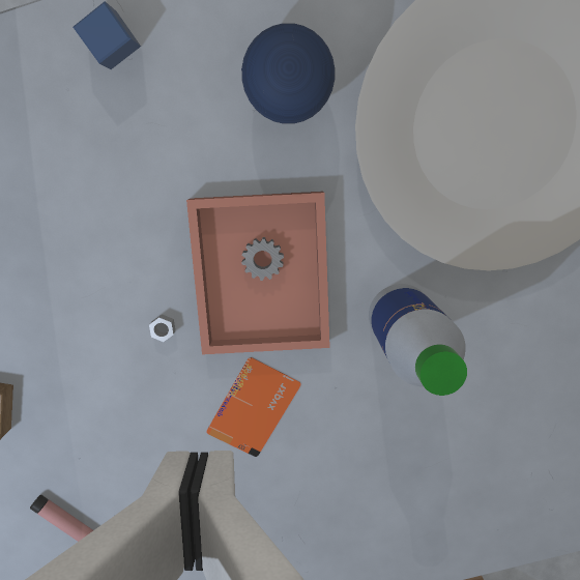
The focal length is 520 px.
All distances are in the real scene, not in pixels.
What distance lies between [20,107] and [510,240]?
40.5 cm

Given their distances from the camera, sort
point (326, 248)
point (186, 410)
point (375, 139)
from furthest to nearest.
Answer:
point (186, 410)
point (326, 248)
point (375, 139)

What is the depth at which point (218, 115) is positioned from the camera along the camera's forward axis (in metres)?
0.410

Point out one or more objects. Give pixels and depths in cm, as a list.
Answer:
- card (253, 407): 47.3 cm
- nut (160, 335): 44.8 cm
- tray (247, 299): 44.5 cm
- bottle (418, 339): 34.8 cm
- cube (107, 35): 36.7 cm
- ball (288, 73): 34.0 cm

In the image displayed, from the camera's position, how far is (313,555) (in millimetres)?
515

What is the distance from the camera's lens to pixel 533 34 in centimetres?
39.2

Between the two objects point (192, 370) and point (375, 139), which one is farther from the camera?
point (192, 370)

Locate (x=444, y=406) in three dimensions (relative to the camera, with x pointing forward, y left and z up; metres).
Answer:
(0.476, -0.142, -0.107)

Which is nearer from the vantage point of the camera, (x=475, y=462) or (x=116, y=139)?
(x=116, y=139)

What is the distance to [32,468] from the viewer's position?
48.6 cm

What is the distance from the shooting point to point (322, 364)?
1.521ft

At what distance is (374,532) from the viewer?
1.670 feet

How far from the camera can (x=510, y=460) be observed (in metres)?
0.491

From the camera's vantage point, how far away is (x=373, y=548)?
1.685ft

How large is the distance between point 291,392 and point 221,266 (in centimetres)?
13.1

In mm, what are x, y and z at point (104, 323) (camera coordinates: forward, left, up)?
(452, 162, -29)

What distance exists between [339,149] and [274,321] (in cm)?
15.3

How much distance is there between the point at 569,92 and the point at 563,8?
60 mm
